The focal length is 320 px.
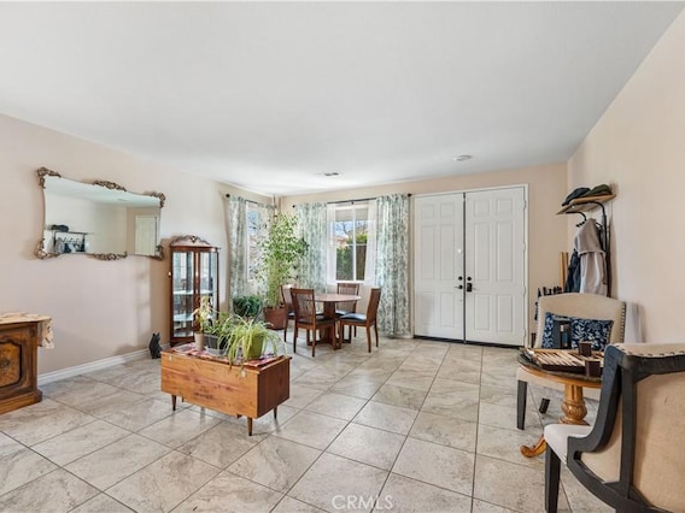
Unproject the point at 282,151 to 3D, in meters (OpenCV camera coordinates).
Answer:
(-0.74, -1.30, 3.95)

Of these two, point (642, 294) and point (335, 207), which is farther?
point (335, 207)

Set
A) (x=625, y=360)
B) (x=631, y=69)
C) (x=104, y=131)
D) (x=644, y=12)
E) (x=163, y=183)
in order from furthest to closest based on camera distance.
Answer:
1. (x=163, y=183)
2. (x=104, y=131)
3. (x=631, y=69)
4. (x=644, y=12)
5. (x=625, y=360)

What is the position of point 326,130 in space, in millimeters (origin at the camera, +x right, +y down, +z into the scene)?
(-178, -1306, 3357)

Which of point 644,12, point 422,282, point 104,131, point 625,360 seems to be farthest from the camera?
point 422,282

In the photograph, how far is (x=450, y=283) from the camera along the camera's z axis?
5.28 meters

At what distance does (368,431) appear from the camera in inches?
97.3

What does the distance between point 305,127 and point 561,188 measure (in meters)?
3.72

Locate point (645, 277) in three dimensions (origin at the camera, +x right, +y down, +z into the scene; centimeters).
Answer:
(209, 15, 237)

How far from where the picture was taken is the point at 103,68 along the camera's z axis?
2.19 m

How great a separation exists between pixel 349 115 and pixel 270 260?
3491 mm

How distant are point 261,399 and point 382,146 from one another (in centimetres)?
298

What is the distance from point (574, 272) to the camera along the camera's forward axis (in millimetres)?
3443

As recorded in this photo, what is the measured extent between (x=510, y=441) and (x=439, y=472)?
70 cm

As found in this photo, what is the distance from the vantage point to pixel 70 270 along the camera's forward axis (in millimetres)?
3379

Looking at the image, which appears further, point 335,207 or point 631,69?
point 335,207

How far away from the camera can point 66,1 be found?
1615 mm

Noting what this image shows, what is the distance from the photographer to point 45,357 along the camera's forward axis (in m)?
3.16

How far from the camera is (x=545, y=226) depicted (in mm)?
4766

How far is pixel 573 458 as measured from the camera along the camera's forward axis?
1420mm

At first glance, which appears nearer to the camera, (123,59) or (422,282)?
(123,59)

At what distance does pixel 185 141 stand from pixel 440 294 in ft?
14.0

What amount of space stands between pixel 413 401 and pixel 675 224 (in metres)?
2.24
